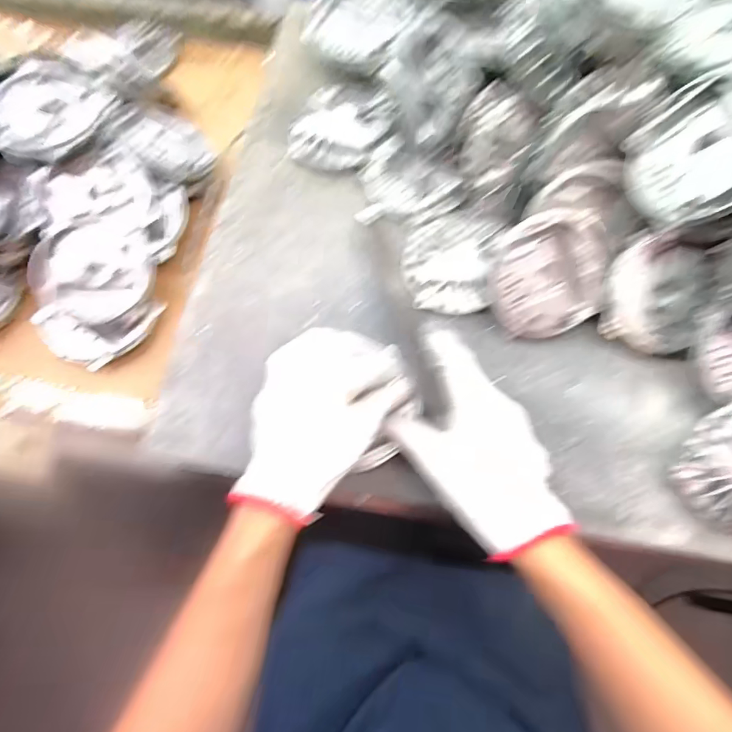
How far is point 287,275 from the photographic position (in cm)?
49.1

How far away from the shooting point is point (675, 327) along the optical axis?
0.412 m

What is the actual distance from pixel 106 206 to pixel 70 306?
12.2 centimetres

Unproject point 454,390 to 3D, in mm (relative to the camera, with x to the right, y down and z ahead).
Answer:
(71, 20, 352)

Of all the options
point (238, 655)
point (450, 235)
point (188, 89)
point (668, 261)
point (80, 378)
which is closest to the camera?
point (238, 655)

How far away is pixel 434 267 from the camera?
1.501ft

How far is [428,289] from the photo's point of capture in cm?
45.0

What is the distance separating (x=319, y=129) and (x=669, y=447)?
487 millimetres

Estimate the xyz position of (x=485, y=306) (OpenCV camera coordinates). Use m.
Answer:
(0.118, -0.057, 0.432)

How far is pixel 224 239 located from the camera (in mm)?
507

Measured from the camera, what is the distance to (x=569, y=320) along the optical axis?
1.379ft

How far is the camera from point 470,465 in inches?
13.45

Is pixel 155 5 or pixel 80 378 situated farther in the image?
pixel 155 5

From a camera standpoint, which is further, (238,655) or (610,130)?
(610,130)

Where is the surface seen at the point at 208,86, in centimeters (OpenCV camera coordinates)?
(-21.8, -39.1, 67.2)

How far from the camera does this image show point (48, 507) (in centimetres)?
99.0

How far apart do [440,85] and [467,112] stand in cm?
3.6

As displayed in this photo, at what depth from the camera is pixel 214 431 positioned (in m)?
0.434

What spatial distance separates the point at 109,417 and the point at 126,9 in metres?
0.614

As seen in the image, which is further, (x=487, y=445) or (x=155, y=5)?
(x=155, y=5)

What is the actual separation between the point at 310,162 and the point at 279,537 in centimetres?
40.8

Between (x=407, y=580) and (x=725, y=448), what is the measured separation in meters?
0.337

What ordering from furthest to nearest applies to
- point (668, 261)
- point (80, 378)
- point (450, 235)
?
point (80, 378)
point (450, 235)
point (668, 261)
